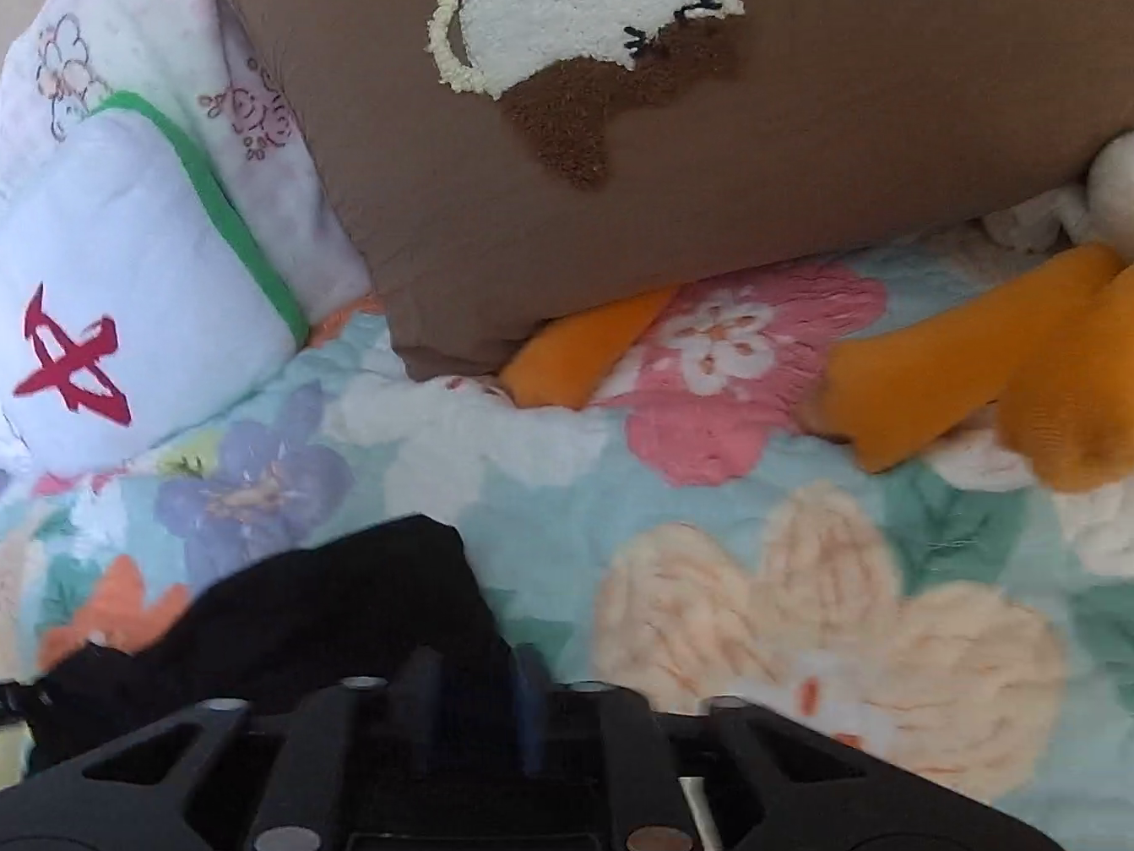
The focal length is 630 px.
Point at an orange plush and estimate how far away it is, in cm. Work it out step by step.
Pixel: (570, 357)
Edge pixels: (564, 317), (615, 363)
Apparent size = √((615 - 564)² + (363 - 317)²) = 69 px
True size ≈ 3.1 cm
Depth = focal length · true size / apparent size = 630 · 3.1 / 69 = 28.3 cm
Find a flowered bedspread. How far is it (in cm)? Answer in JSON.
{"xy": [959, 620], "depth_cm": 14.3}
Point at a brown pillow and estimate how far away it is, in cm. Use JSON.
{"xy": [912, 83], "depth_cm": 13.2}
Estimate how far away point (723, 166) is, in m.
0.19
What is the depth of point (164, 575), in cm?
33.0
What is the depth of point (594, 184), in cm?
20.9
